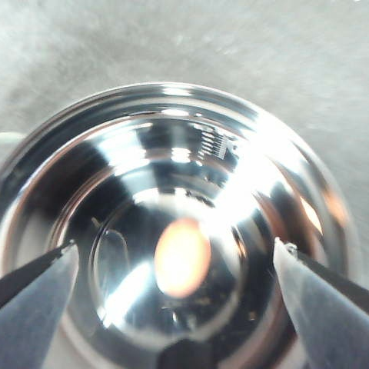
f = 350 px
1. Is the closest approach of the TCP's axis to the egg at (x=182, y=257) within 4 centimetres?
nope
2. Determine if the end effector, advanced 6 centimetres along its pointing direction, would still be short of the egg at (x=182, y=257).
yep
